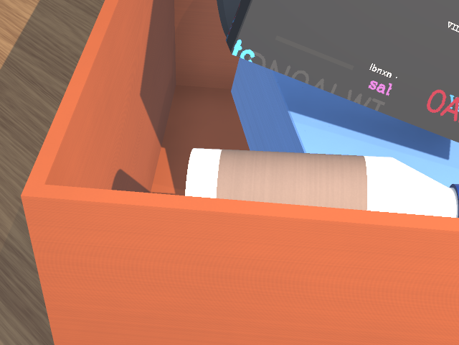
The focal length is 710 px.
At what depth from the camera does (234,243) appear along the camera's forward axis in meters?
0.305

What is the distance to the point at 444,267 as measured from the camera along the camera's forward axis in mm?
305

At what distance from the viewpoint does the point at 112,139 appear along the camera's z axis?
437 millimetres

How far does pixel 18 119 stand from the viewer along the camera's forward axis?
686mm

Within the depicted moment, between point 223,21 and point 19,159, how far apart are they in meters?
0.231

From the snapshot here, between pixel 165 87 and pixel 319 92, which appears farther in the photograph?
pixel 165 87

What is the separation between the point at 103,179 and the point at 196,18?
303 mm

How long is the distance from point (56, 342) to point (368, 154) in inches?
8.35

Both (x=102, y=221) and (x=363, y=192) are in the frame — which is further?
(x=363, y=192)

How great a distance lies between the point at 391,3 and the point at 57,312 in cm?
23.9

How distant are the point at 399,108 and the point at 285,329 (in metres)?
0.146

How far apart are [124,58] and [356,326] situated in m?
0.225

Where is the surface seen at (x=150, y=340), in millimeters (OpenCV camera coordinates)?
(-40, 84, 358)

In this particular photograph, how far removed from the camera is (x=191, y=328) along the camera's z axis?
34.9cm

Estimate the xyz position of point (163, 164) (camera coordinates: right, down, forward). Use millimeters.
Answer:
(-60, -7, 640)

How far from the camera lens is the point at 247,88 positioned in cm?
53.5

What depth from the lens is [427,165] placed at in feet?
1.443

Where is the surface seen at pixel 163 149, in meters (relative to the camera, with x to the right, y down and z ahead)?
(-0.061, -0.022, 0.656)

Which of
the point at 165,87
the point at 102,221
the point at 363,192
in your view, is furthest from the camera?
the point at 165,87

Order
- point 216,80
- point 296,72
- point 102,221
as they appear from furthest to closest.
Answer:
point 216,80 > point 296,72 > point 102,221

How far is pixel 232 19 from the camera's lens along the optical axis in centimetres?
55.0

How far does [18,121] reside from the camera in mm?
684

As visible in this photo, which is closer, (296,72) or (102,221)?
(102,221)
